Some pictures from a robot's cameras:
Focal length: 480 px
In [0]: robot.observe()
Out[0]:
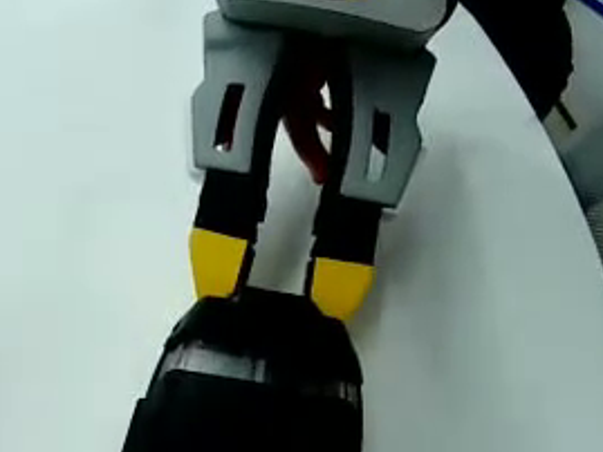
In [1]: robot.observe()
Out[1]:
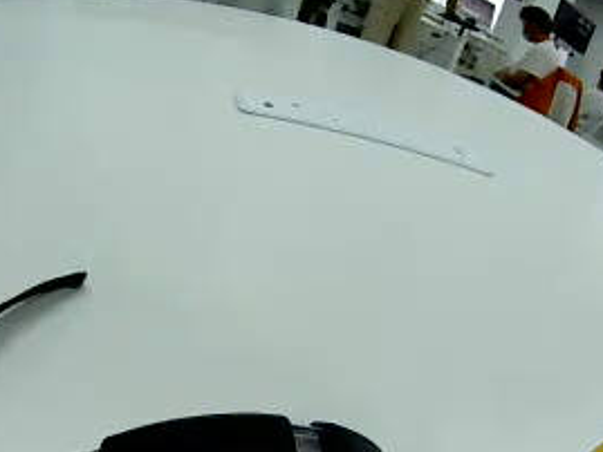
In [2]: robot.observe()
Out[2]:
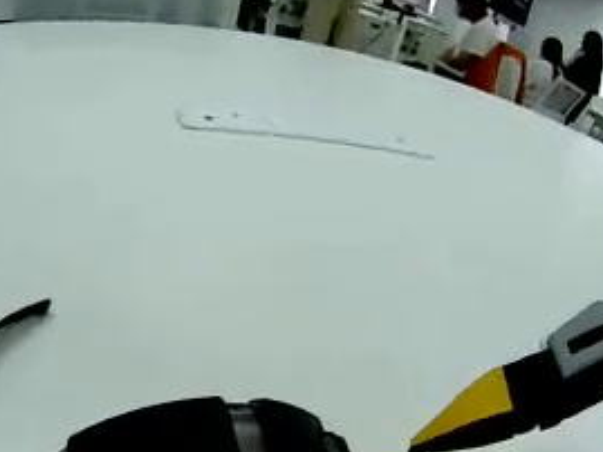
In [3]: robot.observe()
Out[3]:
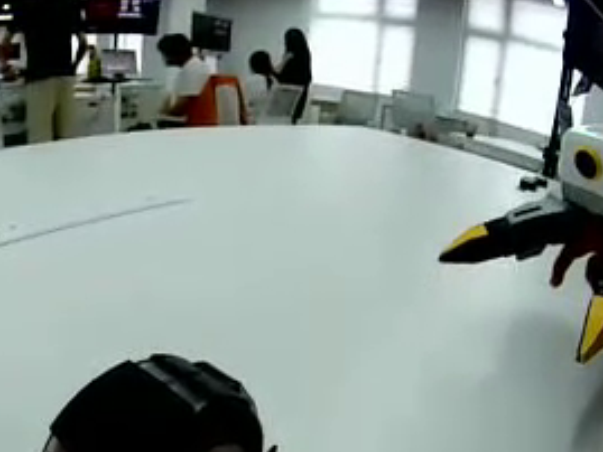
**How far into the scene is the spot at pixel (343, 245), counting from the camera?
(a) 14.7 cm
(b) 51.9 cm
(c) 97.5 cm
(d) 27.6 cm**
b

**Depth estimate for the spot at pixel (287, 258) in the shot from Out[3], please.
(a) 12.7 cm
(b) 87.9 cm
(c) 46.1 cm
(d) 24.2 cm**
c

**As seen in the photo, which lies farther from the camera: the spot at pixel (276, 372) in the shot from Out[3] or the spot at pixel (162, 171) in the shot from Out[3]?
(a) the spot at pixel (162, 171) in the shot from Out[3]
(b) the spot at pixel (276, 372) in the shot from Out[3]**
a

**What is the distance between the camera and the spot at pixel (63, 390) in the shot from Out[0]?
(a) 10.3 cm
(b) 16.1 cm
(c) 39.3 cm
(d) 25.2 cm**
b

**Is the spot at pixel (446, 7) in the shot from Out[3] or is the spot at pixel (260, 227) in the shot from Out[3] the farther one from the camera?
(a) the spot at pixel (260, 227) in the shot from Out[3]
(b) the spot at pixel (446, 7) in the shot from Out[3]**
b

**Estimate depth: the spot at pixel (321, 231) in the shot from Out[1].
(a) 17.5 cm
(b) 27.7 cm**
b

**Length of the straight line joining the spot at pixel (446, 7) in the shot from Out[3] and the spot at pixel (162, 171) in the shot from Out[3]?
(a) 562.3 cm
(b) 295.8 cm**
a

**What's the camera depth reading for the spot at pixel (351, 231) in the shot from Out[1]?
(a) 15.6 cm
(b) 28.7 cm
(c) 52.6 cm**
b

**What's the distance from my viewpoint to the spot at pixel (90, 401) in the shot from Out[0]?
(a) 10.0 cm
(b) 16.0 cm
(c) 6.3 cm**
b

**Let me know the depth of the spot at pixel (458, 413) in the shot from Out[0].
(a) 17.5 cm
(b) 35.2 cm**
a

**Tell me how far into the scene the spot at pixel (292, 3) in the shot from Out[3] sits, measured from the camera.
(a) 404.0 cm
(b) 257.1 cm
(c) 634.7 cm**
c

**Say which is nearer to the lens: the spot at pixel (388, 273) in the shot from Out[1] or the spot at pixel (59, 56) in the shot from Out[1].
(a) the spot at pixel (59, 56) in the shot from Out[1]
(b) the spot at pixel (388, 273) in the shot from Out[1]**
b

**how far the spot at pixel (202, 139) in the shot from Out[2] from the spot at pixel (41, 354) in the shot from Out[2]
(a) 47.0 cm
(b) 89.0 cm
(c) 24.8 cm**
c

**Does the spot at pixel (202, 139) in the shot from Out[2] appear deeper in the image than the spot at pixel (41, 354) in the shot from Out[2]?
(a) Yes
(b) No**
a

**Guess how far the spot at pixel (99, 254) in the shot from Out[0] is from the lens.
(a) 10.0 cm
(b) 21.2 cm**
b

